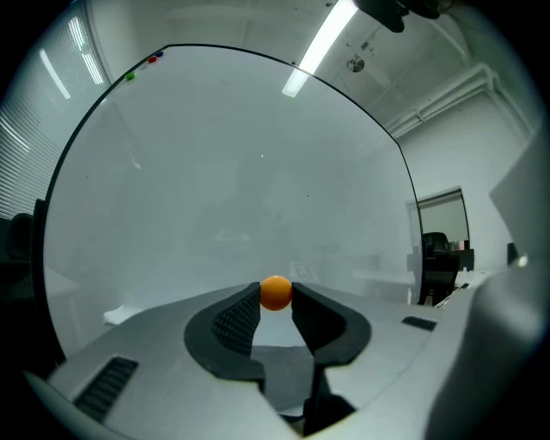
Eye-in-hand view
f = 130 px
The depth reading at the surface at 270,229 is 15.6 centimeters.
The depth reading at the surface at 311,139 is 21.9 centimeters.
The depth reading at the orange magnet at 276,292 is 9.8 centimeters.
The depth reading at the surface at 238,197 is 15.0 centimeters.
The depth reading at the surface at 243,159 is 16.2 centimeters.
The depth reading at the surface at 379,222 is 25.9 centimeters.
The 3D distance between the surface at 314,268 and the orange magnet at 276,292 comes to 9.2 centimeters.
